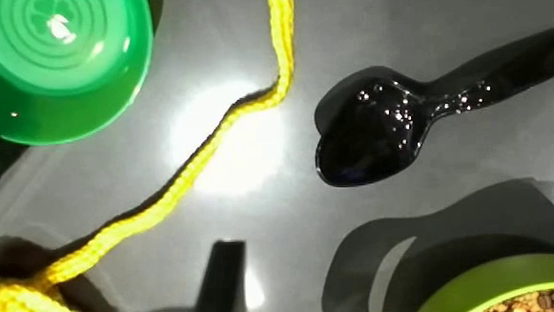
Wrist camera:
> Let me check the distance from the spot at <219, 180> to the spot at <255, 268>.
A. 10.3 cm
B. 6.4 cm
B. 6.4 cm
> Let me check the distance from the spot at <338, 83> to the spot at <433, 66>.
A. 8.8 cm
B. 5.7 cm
B. 5.7 cm
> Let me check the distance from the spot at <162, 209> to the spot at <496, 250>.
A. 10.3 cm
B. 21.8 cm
B. 21.8 cm
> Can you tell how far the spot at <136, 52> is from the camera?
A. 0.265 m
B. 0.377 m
B. 0.377 m
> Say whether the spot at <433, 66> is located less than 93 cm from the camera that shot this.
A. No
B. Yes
B. Yes
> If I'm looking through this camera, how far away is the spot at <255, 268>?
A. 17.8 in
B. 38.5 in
A. 17.8 in
